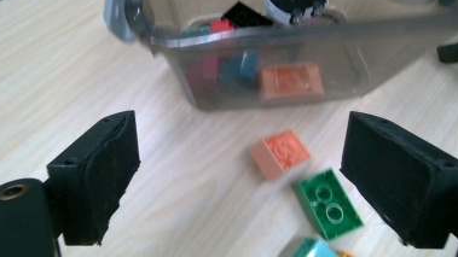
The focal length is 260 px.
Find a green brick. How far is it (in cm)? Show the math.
Pixel: (329, 203)
Opposite edges: (307, 216), (346, 195)
Size in the image = √((346 − 307)² + (216 − 195)²) = 44 px
Physical size ≈ 3.6 cm
Distance from the camera = focal length × physical size / size in the image = 260 × 3.6 / 44 = 21.3 cm
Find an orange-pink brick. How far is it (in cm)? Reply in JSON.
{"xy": [279, 153], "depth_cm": 22.7}
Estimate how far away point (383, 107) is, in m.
0.263
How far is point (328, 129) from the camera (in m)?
0.256
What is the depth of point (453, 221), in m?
0.064
